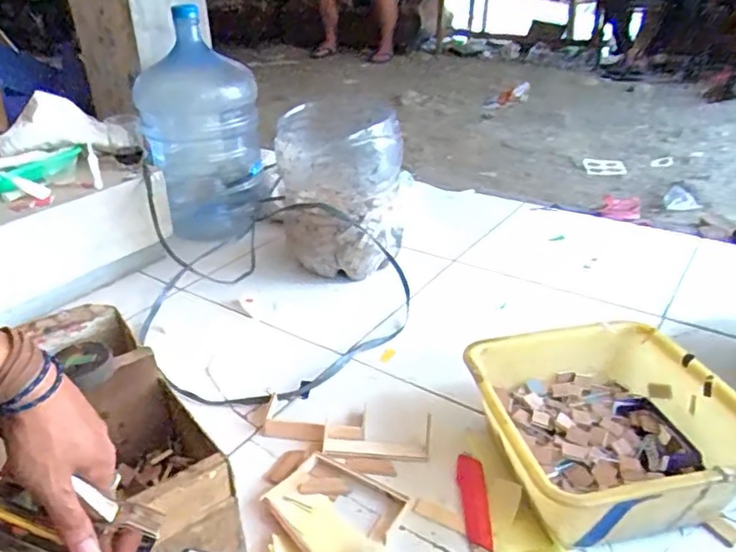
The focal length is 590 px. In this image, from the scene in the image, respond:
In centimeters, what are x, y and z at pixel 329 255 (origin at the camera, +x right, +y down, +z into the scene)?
(-7.4, -3.9, 112.8)

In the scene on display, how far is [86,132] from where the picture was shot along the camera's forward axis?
1163mm

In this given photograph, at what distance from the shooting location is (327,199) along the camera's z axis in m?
1.093

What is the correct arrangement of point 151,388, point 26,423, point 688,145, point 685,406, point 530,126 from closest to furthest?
point 26,423, point 151,388, point 685,406, point 688,145, point 530,126

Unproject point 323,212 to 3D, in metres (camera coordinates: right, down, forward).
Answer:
(-0.083, -0.117, 1.086)

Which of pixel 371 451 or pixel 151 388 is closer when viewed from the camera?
pixel 151 388

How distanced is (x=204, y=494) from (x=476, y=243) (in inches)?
36.92

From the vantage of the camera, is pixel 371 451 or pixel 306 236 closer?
pixel 371 451

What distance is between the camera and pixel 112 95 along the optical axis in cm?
141.1

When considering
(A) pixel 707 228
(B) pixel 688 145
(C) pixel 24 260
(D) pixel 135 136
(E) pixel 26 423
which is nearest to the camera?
(E) pixel 26 423

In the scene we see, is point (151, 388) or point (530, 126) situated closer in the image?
point (151, 388)

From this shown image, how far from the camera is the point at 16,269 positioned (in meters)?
1.070

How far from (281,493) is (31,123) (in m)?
0.851

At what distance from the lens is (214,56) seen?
123.9 centimetres

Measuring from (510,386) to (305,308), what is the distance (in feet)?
1.422

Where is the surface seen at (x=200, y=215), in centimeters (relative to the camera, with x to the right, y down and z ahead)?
(-38.7, -13.9, 134.3)

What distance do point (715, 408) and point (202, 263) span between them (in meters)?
0.891

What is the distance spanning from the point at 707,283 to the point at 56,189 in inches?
47.08

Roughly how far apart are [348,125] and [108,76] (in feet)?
2.104

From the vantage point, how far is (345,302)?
1114 millimetres

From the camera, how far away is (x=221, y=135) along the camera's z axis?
128.5cm

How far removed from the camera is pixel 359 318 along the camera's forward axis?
3.457ft

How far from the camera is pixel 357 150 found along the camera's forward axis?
1.090 metres
